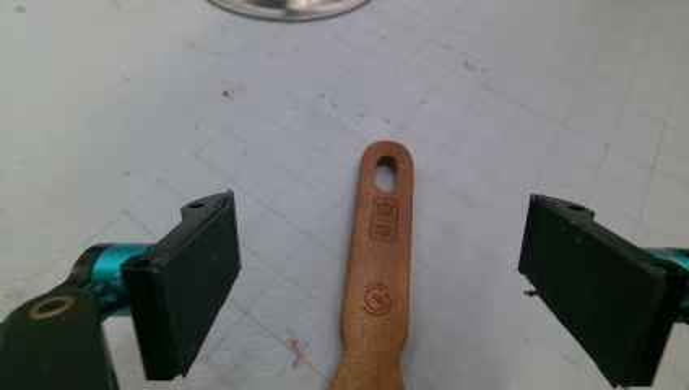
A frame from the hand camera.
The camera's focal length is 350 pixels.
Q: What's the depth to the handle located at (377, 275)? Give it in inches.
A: 5.3
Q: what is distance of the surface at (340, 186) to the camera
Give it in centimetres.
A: 16.4
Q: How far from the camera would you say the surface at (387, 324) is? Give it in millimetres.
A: 125
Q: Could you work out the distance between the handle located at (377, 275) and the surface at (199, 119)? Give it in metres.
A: 0.121
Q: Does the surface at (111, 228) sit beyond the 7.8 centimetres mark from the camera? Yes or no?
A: Yes.
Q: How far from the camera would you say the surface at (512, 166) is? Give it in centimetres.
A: 17.7
